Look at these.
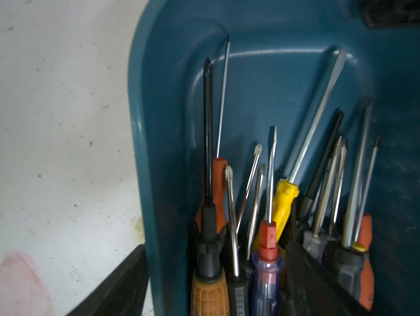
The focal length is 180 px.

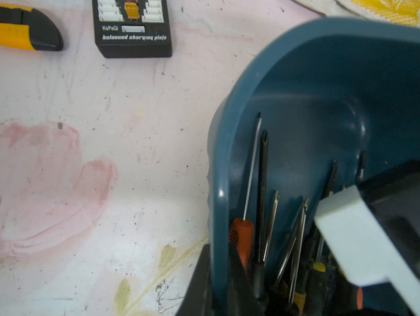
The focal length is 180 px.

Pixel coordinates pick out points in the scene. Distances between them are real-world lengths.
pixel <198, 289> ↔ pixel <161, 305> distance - 13 centimetres.
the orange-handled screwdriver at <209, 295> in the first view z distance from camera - 9 centimetres.
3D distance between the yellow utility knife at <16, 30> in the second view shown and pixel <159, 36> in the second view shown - 12 centimetres.
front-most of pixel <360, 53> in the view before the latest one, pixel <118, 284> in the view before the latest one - Pixel <118, 284> in the view before the latest one.
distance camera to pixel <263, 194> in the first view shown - 13 centimetres.
